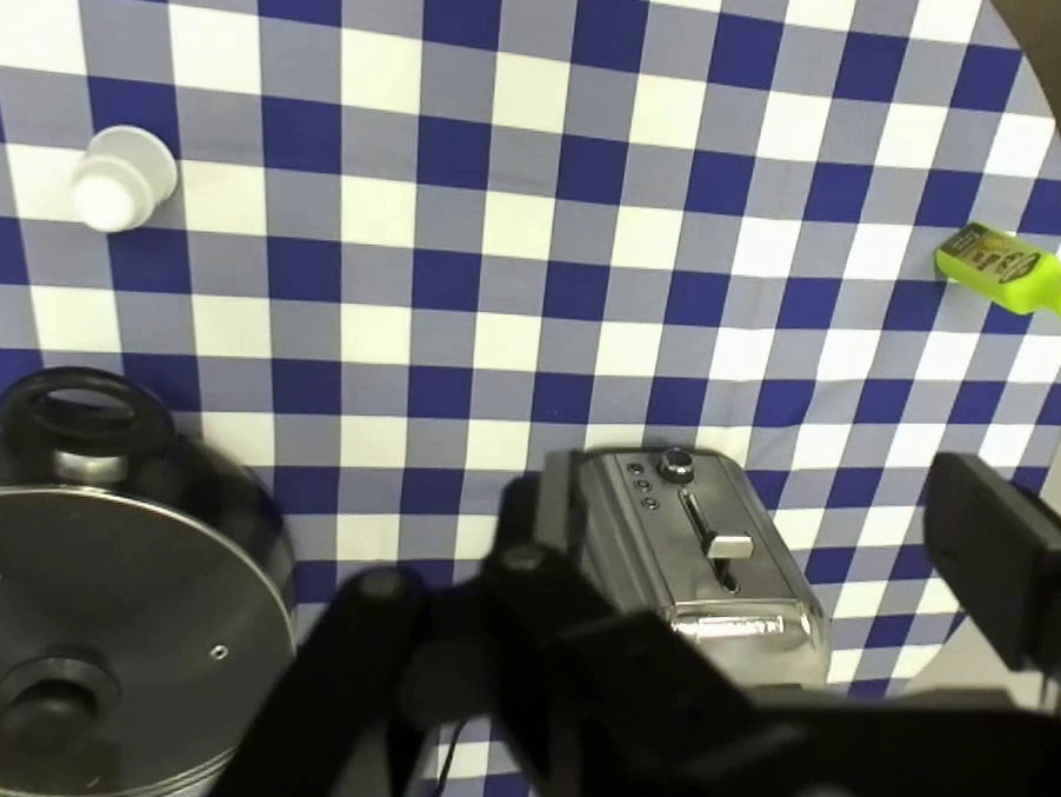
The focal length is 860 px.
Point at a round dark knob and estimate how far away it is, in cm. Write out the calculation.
Position in the image: (52, 712)
Opposite edges: (49, 681), (49, 754)
Size in pixels = 754 - 681 = 73 px
Physical size ≈ 4.0 cm
Depth = focal length * physical size / size in pixels = 860 * 4.0 / 73 = 47.1 cm
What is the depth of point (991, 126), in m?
0.59
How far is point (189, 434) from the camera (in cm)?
57.1
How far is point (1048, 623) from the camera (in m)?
0.13
